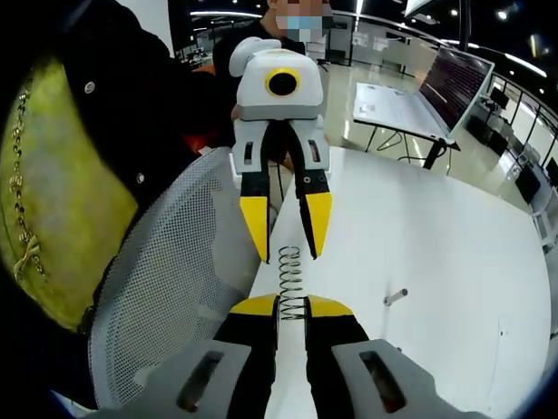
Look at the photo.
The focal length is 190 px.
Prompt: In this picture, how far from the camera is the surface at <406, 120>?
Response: 35.7 cm.

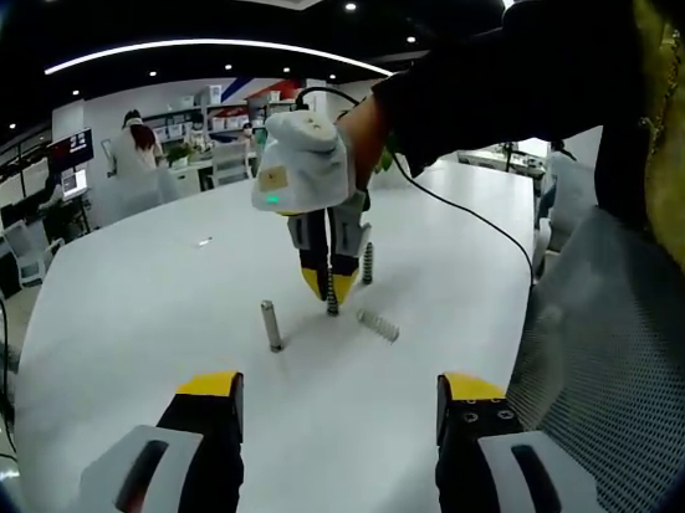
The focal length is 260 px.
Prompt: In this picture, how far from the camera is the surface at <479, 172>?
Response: 146.6 cm.

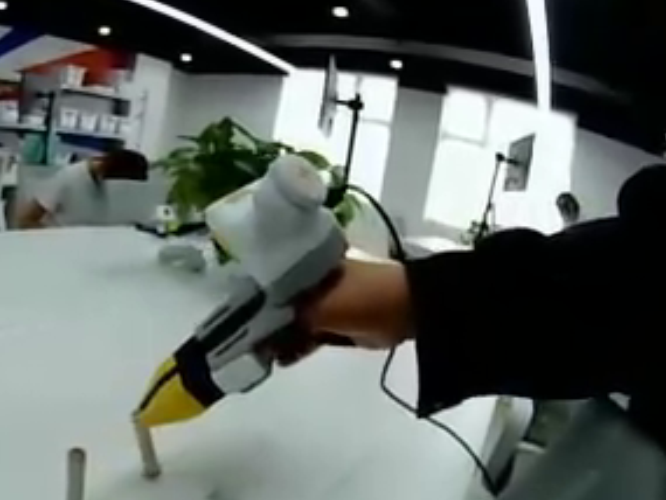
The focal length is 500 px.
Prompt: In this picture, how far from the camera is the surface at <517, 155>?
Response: 289.2 cm.

